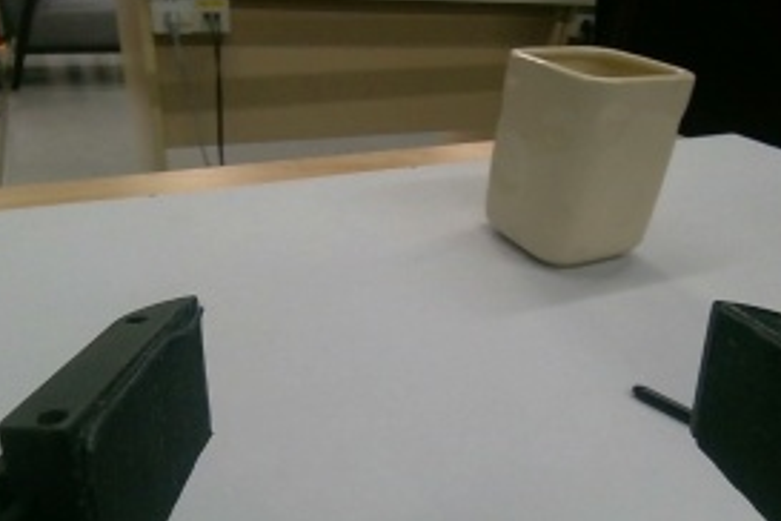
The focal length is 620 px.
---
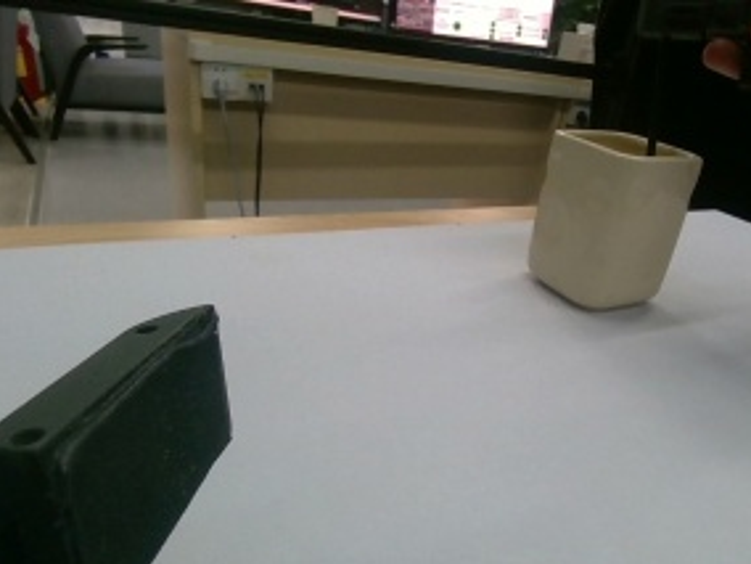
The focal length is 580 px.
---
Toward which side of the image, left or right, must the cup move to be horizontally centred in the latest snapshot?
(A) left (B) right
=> A
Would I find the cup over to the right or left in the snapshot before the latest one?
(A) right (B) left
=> A
